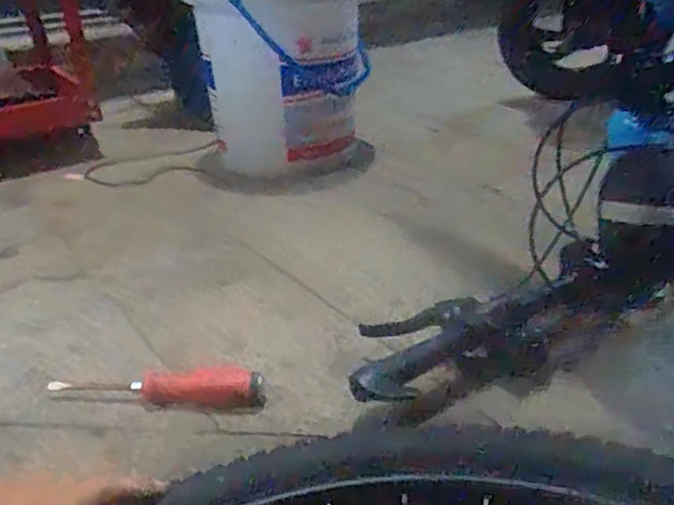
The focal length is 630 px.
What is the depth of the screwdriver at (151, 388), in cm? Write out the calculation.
Edge pixels: (45, 387), (265, 387)
True size across the view: about 21.7 cm
Apparent size = 265 - 45 = 220 px
Distance = focal length * true size / apparent size = 630 * 21.7 / 220 = 62.1 cm
